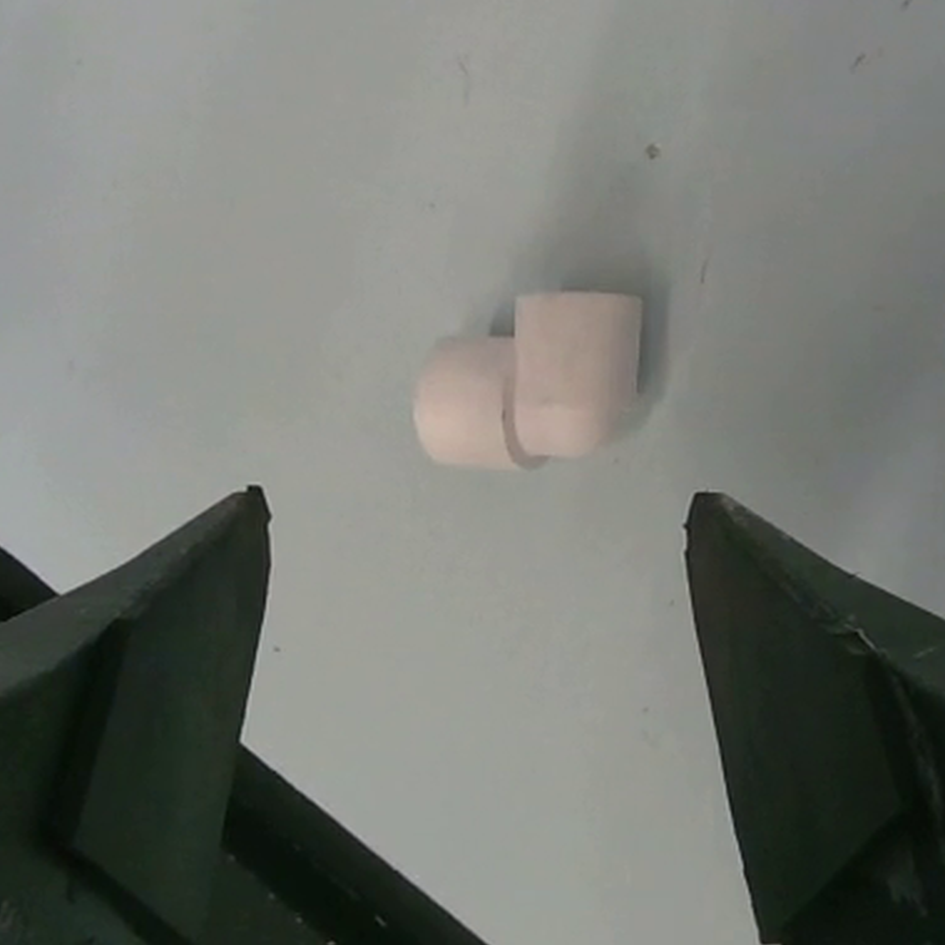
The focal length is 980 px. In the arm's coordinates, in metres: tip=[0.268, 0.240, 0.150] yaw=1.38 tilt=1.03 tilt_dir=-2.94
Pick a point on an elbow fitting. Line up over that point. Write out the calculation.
Elbow fitting: at (533, 381)
Where the gripper would land: (746, 472)
Error right in the picture ≈ -0.044 m
Error up in the picture ≈ 0.024 m
Picture right, in the arm's axes = (cos(yaw), sin(yaw)) = (cos(1.38), sin(1.38)) = (0.190, 0.982)
Picture up, in the arm's axes = (-sin(yaw), cos(yaw)) = (-0.982, 0.190)
Move = error right · picture right + error up · picture up = -0.044 · (0.190, 0.982) + 0.024 · (-0.982, 0.190) = (-0.032, -0.039) m
New position = tip + move = (0.268, 0.240) + (-0.032, -0.039) = (0.236, 0.201) m
Distance to move = √((-0.032)² + (-0.039)²) = 0.050 m
Lined up to begin with (within 0.02 m)? 0.050 ≥ 0.02, so no
